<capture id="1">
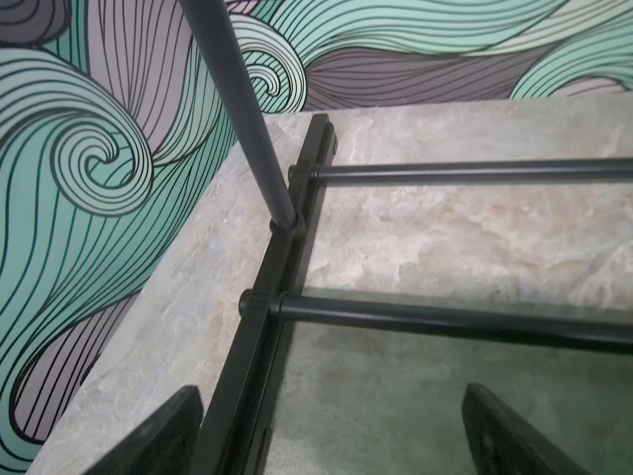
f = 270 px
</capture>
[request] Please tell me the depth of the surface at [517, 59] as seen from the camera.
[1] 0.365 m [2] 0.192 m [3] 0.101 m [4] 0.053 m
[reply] 1
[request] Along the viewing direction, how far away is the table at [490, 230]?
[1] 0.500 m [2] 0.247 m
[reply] 2
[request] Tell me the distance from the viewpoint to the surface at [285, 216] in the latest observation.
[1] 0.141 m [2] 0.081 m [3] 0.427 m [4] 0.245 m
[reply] 4
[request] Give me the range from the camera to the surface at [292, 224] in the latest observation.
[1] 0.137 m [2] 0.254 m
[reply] 2
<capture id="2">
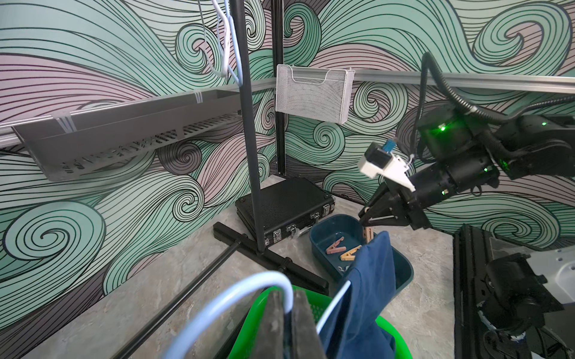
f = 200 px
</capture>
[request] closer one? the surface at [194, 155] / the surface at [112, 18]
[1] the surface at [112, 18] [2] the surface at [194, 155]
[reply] 1
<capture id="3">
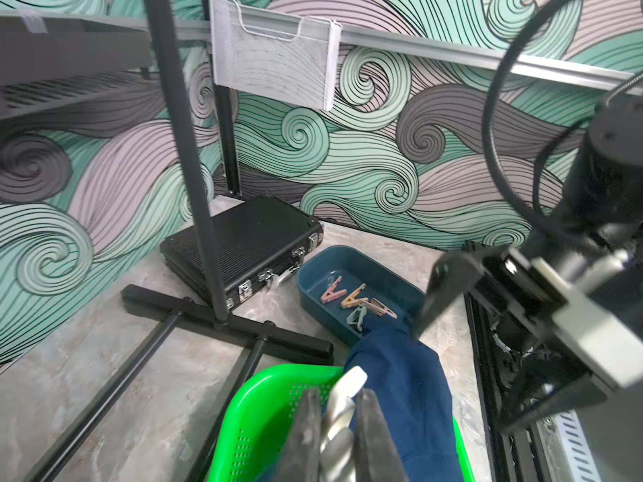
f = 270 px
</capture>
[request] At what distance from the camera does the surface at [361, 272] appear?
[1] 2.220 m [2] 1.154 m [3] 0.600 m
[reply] 3
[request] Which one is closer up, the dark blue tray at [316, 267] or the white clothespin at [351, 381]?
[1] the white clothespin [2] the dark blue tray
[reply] 1
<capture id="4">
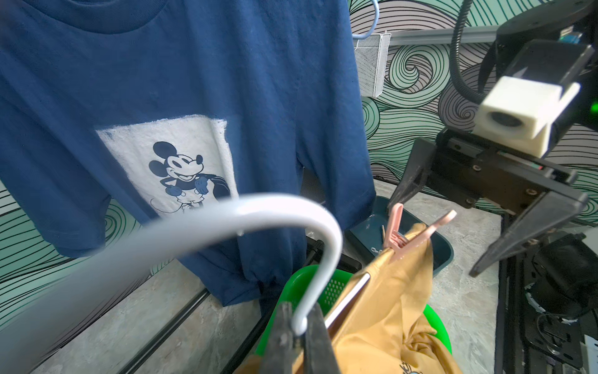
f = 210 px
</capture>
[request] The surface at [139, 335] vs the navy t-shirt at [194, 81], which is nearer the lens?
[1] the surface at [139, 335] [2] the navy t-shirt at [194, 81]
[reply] 2
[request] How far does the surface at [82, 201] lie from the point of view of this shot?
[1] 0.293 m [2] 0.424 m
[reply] 1
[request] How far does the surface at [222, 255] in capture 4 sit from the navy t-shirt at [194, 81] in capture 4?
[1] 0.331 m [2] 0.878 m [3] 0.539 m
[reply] 1
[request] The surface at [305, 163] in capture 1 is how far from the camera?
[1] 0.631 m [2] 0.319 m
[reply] 2
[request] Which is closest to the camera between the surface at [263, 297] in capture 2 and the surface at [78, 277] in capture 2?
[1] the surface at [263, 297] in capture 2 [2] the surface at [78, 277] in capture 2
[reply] 1
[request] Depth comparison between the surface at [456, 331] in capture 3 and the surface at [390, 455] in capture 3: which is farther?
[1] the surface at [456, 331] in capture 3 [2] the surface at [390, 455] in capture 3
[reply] 1
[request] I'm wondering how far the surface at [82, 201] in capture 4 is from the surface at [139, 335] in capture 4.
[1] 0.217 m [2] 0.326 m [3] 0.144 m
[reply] 2
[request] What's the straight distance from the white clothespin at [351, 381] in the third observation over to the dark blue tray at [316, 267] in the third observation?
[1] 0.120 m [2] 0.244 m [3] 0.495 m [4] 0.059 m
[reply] 3
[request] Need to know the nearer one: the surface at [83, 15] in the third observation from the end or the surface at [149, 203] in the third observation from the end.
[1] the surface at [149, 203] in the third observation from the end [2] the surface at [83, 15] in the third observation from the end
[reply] 2
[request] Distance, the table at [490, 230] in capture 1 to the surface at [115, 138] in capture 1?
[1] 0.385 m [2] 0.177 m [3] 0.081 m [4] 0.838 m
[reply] 1
